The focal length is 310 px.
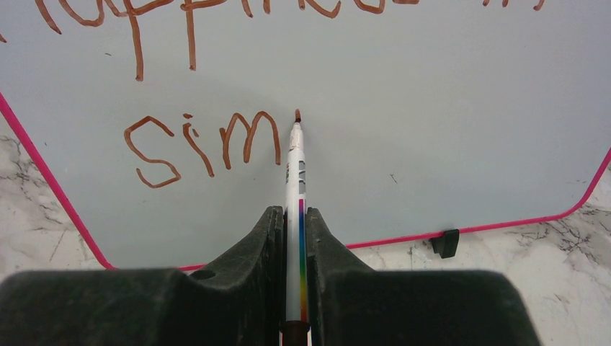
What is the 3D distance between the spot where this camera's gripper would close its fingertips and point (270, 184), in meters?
0.08

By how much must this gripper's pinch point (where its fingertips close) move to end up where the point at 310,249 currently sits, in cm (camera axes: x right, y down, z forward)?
(0.6, 0.4, -5.4)

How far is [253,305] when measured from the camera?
0.207 feet

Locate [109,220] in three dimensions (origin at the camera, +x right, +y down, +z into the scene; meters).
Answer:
(-0.146, 0.033, 0.227)

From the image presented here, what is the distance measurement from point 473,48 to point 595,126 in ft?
0.43

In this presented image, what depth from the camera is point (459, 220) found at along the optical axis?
0.27 m

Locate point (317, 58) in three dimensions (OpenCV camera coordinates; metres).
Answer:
(0.006, -0.068, 0.183)

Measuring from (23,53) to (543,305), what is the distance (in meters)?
0.43

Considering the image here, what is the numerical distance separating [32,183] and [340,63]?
320 mm

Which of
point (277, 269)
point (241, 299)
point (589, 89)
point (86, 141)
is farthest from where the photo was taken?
point (589, 89)

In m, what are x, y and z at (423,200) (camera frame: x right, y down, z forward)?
(0.094, 0.020, 0.253)

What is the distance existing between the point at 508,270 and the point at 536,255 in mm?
34

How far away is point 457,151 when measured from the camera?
231 mm

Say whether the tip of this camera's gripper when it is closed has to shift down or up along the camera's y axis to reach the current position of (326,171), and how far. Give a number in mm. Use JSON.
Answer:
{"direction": "up", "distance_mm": 22}

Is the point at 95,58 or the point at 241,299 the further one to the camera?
the point at 95,58

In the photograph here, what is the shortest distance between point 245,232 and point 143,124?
109mm

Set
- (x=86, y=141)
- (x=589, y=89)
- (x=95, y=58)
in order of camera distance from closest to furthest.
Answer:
(x=95, y=58) → (x=86, y=141) → (x=589, y=89)

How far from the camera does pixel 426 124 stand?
0.22 metres

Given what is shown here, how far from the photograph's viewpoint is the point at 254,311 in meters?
0.06

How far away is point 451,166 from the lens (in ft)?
0.78

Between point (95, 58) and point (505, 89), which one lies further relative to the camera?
point (505, 89)

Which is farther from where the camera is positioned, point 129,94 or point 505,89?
point 505,89

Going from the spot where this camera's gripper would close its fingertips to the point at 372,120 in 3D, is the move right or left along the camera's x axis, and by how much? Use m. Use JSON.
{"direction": "right", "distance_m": 0.049}

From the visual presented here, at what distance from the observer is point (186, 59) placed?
175 mm

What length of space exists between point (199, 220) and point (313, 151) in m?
0.10

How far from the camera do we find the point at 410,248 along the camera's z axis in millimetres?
298

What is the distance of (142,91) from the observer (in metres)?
0.18
